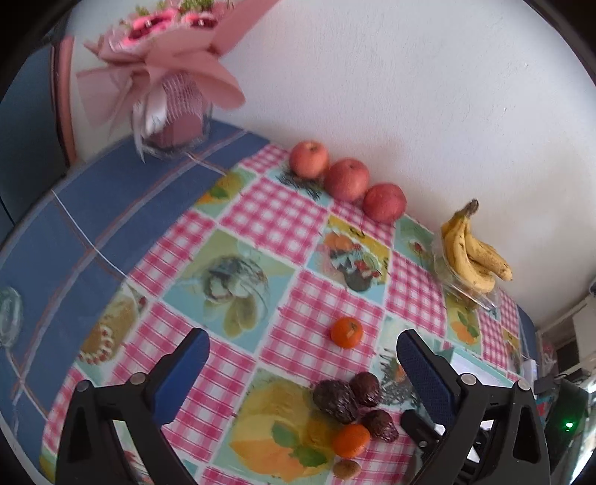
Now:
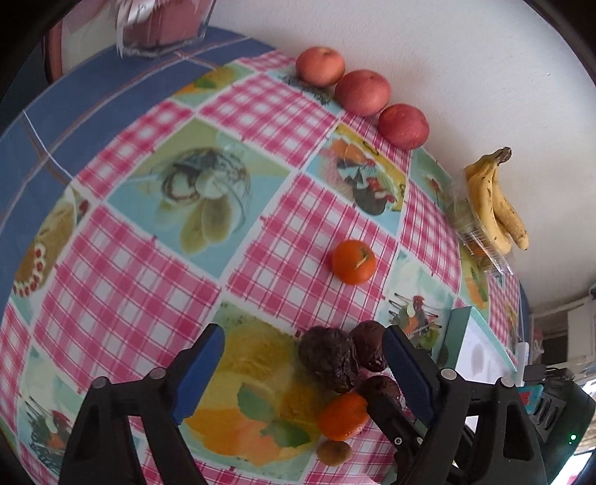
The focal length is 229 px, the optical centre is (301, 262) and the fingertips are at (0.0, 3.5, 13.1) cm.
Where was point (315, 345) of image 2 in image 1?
[323, 392]
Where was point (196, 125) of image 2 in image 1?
[219, 235]
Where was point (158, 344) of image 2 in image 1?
[215, 399]
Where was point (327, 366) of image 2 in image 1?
[332, 405]
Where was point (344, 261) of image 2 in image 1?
[339, 334]
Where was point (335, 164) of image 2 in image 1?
[328, 256]
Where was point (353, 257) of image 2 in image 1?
[345, 331]
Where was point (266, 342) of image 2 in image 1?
[289, 393]
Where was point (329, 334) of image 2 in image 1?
[332, 383]
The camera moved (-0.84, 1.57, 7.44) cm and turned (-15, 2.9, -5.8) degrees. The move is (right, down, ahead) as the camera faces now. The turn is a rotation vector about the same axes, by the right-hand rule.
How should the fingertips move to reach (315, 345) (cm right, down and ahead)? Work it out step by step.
Match in image 1: (323, 392)
Lens distortion: too large to triangulate
Depth by eye ≈ 13.4 cm
Right of the camera ≈ 0.8 cm
Down from the camera ≈ 5.1 cm
From the fingertips = (right, down, depth) - fingertips = (0.8, 5.1, 13.4) - (0.0, 3.5, 13.1) = (0.8, 1.6, 0.3) cm
Would the fingertips close on that exact spot? maybe
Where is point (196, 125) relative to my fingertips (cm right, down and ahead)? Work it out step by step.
Match in image 1: (219, 235)
Lens distortion: too large to triangulate
Depth by eye ≈ 16.4 cm
Right of the camera ≈ -9.5 cm
Down from the camera ≈ -12.4 cm
From the fingertips = (right, down, depth) - fingertips = (-9.5, -12.4, 16.4) - (0.0, 3.5, 13.1) = (-9.5, -15.9, 3.3) cm
Would the fingertips close on that exact spot? no
